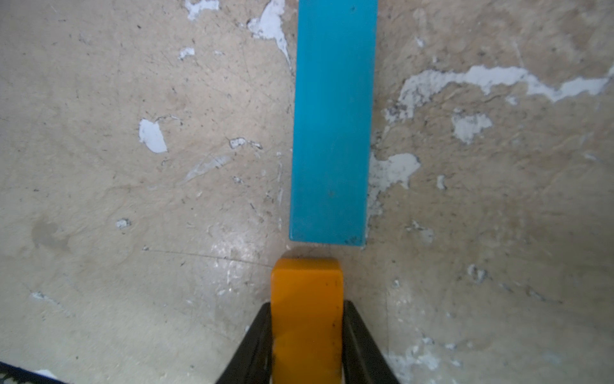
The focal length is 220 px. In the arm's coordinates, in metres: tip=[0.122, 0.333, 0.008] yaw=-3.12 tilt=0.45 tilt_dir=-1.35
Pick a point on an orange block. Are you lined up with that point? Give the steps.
Orange block: at (305, 280)
Where the gripper would land: (306, 314)
Offset right in the image ≈ 0.001 m
Offset up in the image ≈ 0.019 m
Image right, in the arm's axes = (cos(yaw), sin(yaw)) = (cos(-3.12), sin(-3.12)) = (-1.000, -0.022)
Image up, in the arm's axes = (-sin(yaw), cos(yaw)) = (0.022, -1.000)
Move = offset right × image right + offset up × image up = 0.001 × (-1.000, -0.022) + 0.019 × (0.022, -1.000) = (-0.001, -0.019) m
Goal = tip + move = (0.122, 0.333) + (-0.001, -0.019) = (0.121, 0.314) m
Distance to move = √((-0.001)² + (-0.019)²) = 0.019 m
Lined up (within 0.02 m)? 0.019 < 0.02, so yes
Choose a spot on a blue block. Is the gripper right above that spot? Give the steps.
Blue block: at (335, 55)
Where the gripper would land: (306, 314)
Offset right in the image ≈ 0.012 m
Offset up in the image ≈ 0.099 m
Image right, in the arm's axes = (cos(yaw), sin(yaw)) = (cos(-3.12), sin(-3.12)) = (-1.000, -0.022)
Image up, in the arm's axes = (-sin(yaw), cos(yaw)) = (0.022, -1.000)
Move = offset right × image right + offset up × image up = 0.012 × (-1.000, -0.022) + 0.099 × (0.022, -1.000) = (-0.010, -0.099) m
Goal = tip + move = (0.122, 0.333) + (-0.010, -0.099) = (0.112, 0.234) m
Distance to move = √((-0.010)² + (-0.099)²) = 0.100 m
Lined up (within 0.02 m)? 0.100 ≥ 0.02, so no
